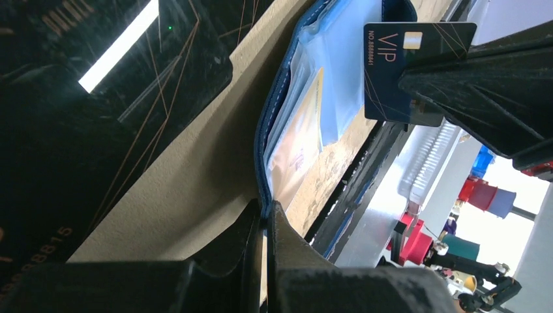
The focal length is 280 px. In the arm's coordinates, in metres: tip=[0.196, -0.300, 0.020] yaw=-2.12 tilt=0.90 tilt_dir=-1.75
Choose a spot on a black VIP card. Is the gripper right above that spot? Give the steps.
Black VIP card: pixel (403, 45)
Where the gripper would land: (244, 192)
Offset right in the picture ~ 0.095 m
Offset up in the picture ~ 0.071 m
Picture right, in the arm's axes = (cos(yaw), sin(yaw)) = (cos(-2.12), sin(-2.12)) = (-0.522, -0.853)
Picture up, in the arm's axes = (-sin(yaw), cos(yaw)) = (0.853, -0.522)
Move = offset right * picture right + offset up * picture up = 0.095 * (-0.522, -0.853) + 0.071 * (0.853, -0.522) = (0.011, -0.118) m
New position = tip + move = (0.196, -0.300) + (0.011, -0.118) = (0.207, -0.418) m
Distance to move = sqrt(0.011**2 + (-0.118)**2) = 0.119 m
Lined up (within 0.02 m)? 0.119 >= 0.02, so no
